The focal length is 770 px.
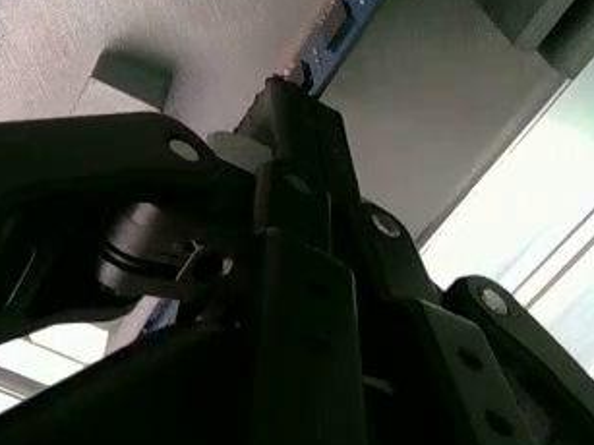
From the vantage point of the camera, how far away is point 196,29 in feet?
0.539

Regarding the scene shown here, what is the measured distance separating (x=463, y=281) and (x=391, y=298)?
0.072 ft

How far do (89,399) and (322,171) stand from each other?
0.228 feet

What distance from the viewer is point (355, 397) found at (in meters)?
0.083

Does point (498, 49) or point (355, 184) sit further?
point (498, 49)

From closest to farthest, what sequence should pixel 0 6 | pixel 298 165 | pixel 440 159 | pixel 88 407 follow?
1. pixel 88 407
2. pixel 298 165
3. pixel 0 6
4. pixel 440 159

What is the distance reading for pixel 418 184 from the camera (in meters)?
0.191

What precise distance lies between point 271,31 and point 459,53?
0.042m

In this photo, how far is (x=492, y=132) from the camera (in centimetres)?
18.5

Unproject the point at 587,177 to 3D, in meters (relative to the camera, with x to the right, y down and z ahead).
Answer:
(0.073, -0.012, 0.199)

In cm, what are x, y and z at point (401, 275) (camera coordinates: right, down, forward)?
(1.6, 0.8, 11.9)

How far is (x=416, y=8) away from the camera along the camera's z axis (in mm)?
166

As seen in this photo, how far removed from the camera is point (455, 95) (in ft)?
0.585

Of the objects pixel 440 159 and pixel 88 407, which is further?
pixel 440 159

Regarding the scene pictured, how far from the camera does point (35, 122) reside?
0.342 feet

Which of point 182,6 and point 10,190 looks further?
point 182,6

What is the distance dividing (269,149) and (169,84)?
0.045 m

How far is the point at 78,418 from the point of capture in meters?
0.072

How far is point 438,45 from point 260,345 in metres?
0.108

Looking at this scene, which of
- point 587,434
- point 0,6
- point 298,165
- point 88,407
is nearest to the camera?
point 88,407

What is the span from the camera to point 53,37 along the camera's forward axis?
0.163 m

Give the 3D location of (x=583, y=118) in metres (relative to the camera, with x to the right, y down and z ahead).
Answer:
(0.069, -0.025, 0.190)

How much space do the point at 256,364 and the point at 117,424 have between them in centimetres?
1.5
